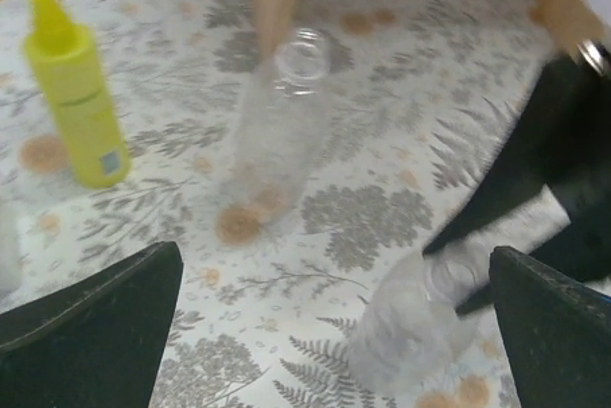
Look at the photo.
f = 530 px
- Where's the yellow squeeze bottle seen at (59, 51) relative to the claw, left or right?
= left
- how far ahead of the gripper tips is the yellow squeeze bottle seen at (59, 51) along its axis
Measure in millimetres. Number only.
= 190
